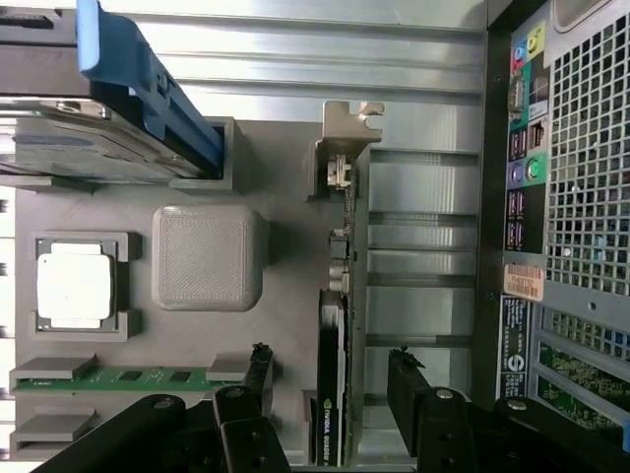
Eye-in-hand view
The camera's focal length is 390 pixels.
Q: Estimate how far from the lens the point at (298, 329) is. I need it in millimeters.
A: 245 millimeters
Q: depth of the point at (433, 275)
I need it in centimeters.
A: 25.3 centimeters
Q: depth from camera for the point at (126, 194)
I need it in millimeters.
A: 237 millimeters
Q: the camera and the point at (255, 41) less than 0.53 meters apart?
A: yes
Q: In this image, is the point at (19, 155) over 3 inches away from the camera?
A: yes
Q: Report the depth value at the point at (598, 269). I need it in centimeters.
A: 16.5 centimeters
